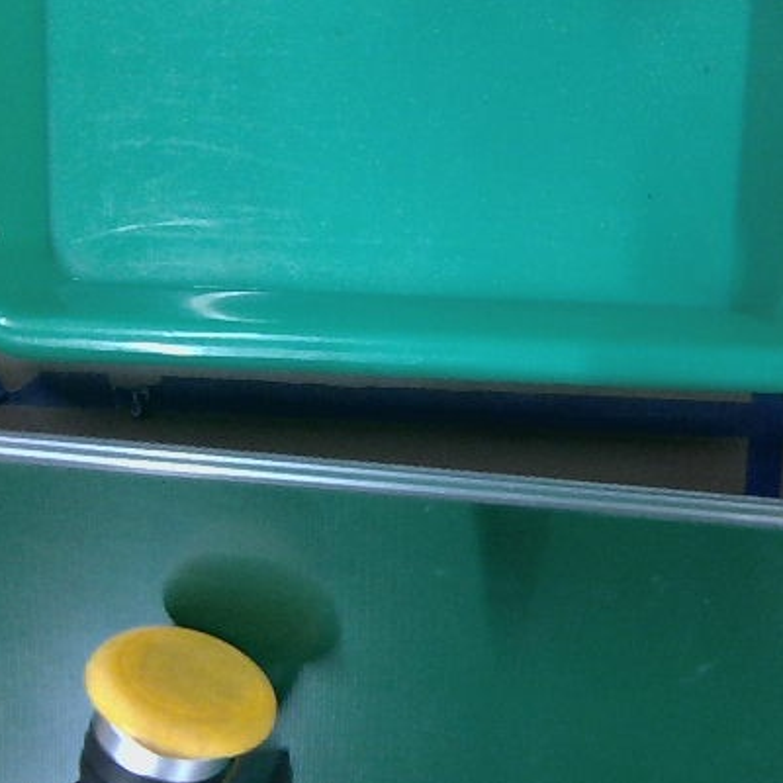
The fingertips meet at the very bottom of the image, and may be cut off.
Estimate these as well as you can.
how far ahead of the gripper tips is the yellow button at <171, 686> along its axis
32 mm
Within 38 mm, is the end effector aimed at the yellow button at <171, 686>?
No
